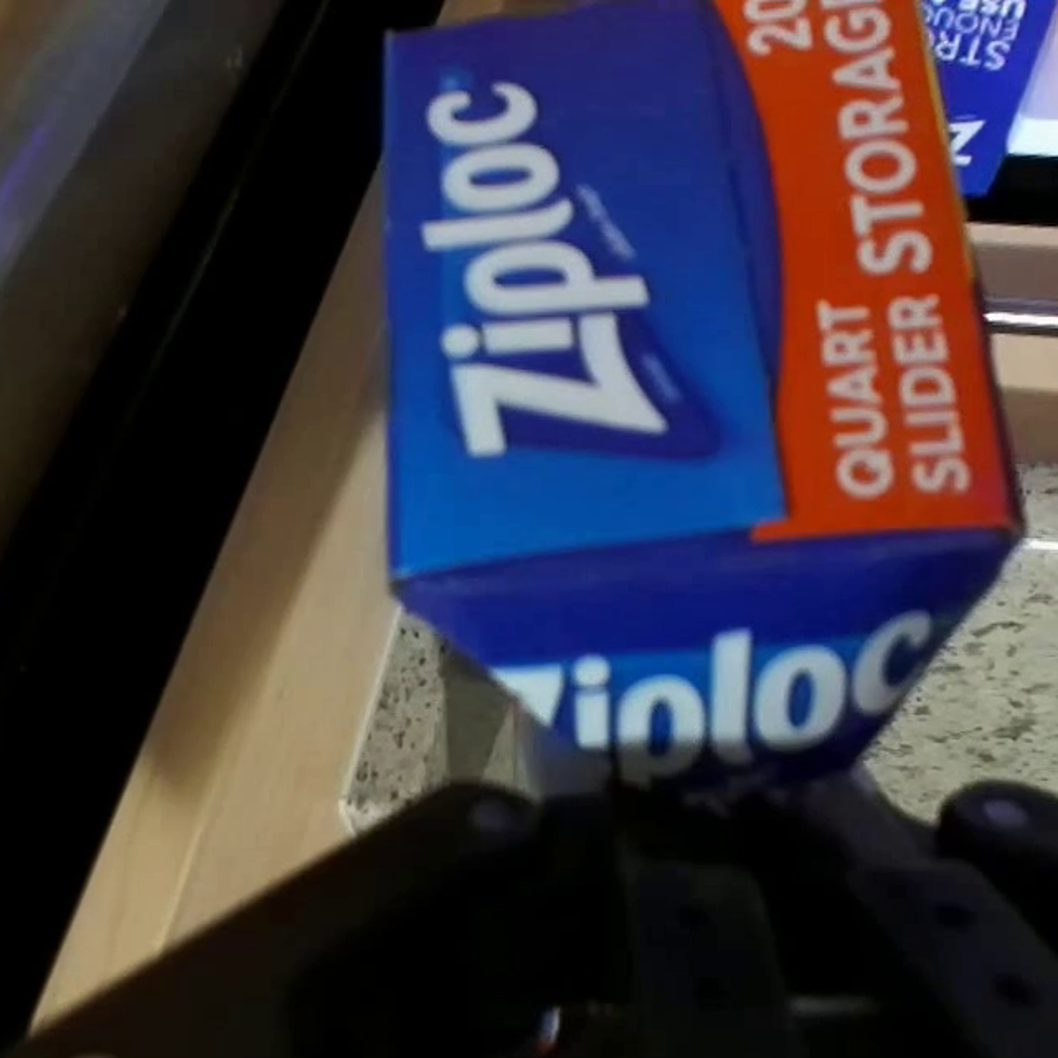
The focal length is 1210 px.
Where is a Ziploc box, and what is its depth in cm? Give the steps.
Position in the image: (710, 509)
Edges: (392, 396), (994, 390)
Apparent size = sqrt((994 - 392)^2 + (396 - 390)^2) = 602 px
Physical size: about 4.8 cm
Distance from the camera = focal length * physical size / apparent size = 1210 * 4.8 / 602 = 9.6 cm
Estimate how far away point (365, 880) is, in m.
0.109
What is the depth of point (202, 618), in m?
0.258
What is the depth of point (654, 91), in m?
0.107
